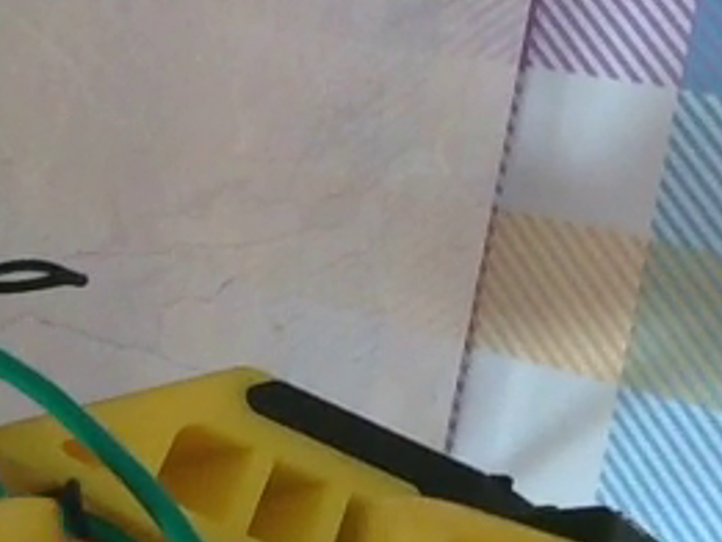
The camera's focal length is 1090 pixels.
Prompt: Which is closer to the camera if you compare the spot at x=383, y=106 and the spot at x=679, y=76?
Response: The spot at x=383, y=106 is nearer the lens.

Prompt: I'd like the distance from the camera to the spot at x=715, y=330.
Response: It's 652 millimetres away.

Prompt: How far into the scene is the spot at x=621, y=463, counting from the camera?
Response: 676 millimetres or so.

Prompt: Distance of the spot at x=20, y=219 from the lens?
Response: Looks like 228 millimetres.

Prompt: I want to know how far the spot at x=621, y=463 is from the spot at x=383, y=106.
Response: It's about 340 millimetres.

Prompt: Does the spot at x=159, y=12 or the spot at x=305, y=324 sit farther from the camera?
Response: I think the spot at x=305, y=324.

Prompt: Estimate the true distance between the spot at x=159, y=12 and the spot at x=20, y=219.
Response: Best guess: 65 millimetres.

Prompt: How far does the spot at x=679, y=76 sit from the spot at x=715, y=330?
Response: Somewhere around 145 millimetres.

